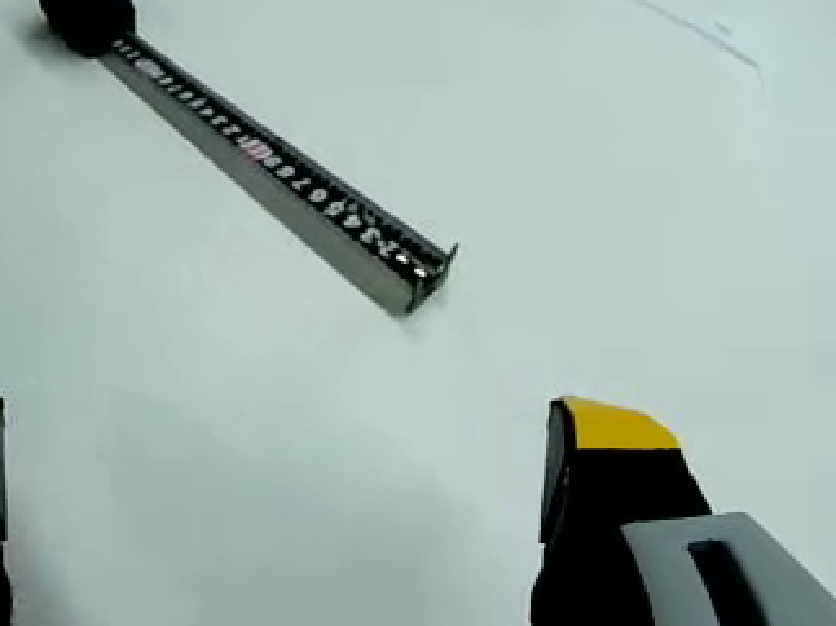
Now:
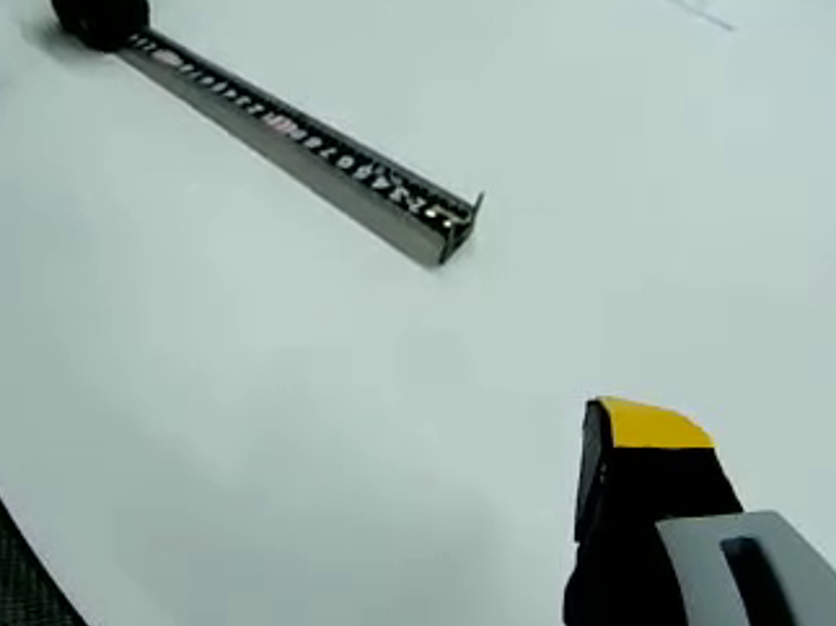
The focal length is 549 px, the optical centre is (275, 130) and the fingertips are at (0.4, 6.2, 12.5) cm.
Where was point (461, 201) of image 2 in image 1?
[435, 248]
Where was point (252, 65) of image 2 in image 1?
[234, 81]
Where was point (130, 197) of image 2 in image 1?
[98, 219]
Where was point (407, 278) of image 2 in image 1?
[374, 324]
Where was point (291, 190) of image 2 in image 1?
[263, 221]
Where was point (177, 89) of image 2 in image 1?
[156, 102]
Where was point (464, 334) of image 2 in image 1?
[431, 382]
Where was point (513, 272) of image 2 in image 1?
[484, 325]
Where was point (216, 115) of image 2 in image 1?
[192, 134]
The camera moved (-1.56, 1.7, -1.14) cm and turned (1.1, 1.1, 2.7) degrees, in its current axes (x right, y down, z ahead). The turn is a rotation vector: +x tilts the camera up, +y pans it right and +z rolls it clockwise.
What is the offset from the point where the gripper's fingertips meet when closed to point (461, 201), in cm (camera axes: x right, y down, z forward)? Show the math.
In image 1: (435, 248)
Lens distortion: small
With the camera's turn undone = (435, 248) rotated by (-1.1, -1.1, -2.7) degrees = (430, 251)
Shift in y = 251 - 201 = 50 px
Pixels from centre = 251 - 130 = 121 px
Depth = (focal length · move down - pixels from centre · move ahead) / shift = (549 · 1.7 - 121 · (-1.14)) / 50 = (933.3 - (-137.94)) / 50 = 1071.24 / 50 = 21.4 cm
Right of the camera ≈ 7.6 cm
Down from the camera ≈ 2.9 cm
Offset = (right, down, depth) - fingertips = (7.6, 2.9, 21.4) - (0.4, 6.2, 12.5) = (7.2, -3.3, 8.9) cm
If I closed now, would that point be between the fingertips? no
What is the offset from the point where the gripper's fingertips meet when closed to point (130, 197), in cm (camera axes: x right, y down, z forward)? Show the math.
In image 1: (98, 219)
Lens distortion: too large to triangulate
Depth by eye ≈ 23.9 cm
Right of the camera ≈ -6.5 cm
Down from the camera ≈ 3.0 cm
Offset = (right, down, depth) - fingertips = (-6.5, 3.0, 23.9) - (0.4, 6.2, 12.5) = (-6.9, -3.2, 11.4) cm
If I closed now, would that point be between the fingertips? no
